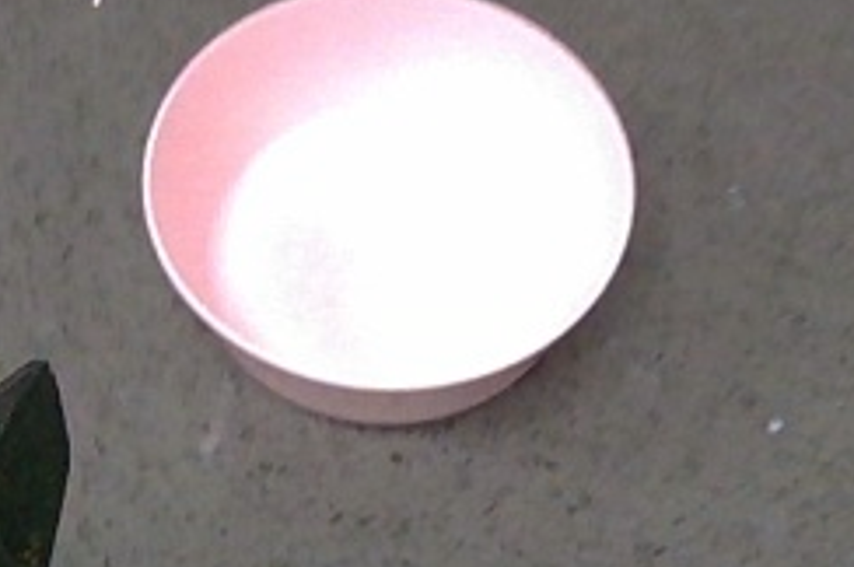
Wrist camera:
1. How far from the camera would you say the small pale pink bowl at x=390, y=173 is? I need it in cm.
39.3
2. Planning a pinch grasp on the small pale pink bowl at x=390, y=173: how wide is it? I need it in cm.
11.4
